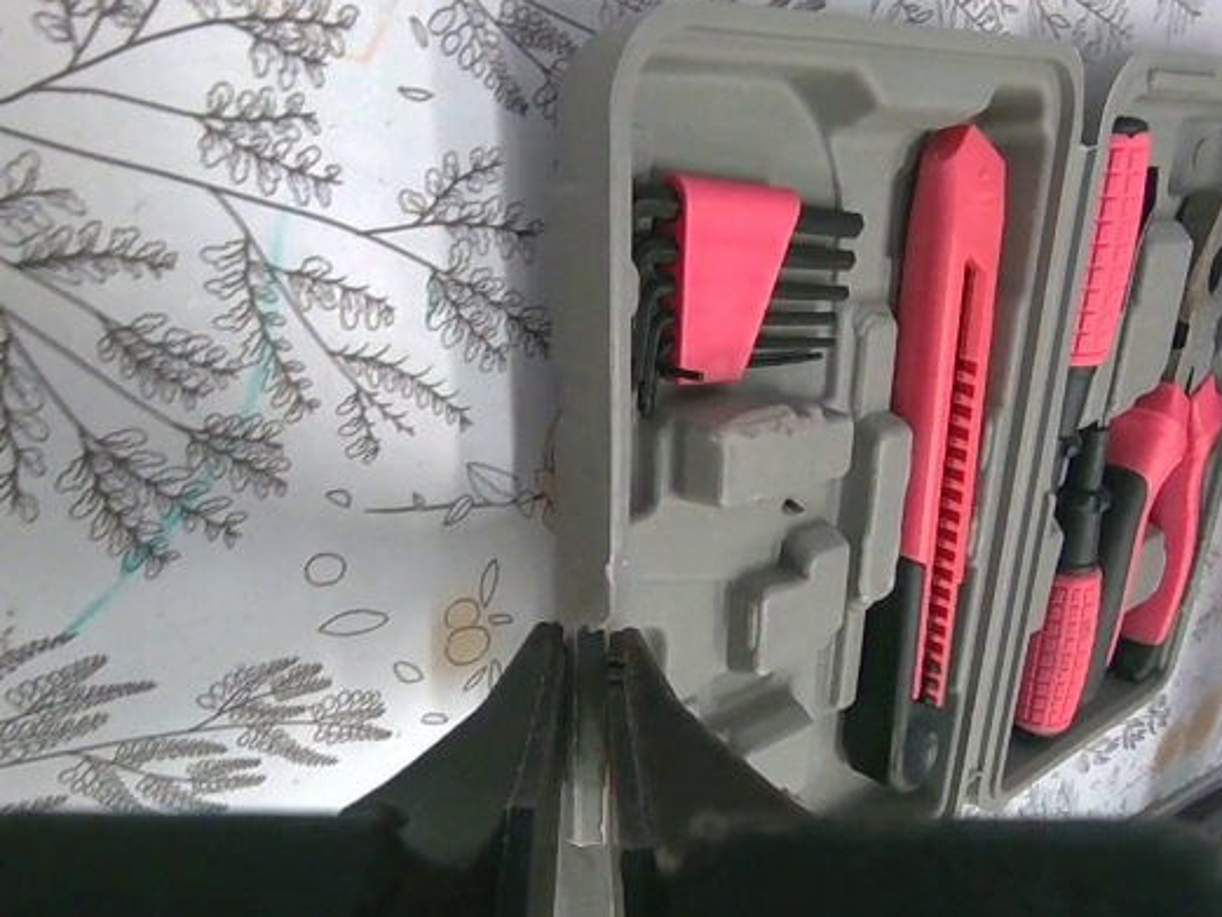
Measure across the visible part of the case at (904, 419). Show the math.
True span ≈ 18.1 cm
Edges: (863, 805), (947, 31)
Apparent span = √((947 - 863)² + (805 - 31)²) = 779 px
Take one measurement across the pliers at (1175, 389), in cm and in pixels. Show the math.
True span ≈ 15.8 cm
Edges: (1114, 670), (1219, 192)
Apparent span = √((1219 - 1114)² + (670 - 192)²) = 489 px
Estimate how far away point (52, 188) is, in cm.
10.7
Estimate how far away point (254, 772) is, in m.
0.147
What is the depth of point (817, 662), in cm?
21.2
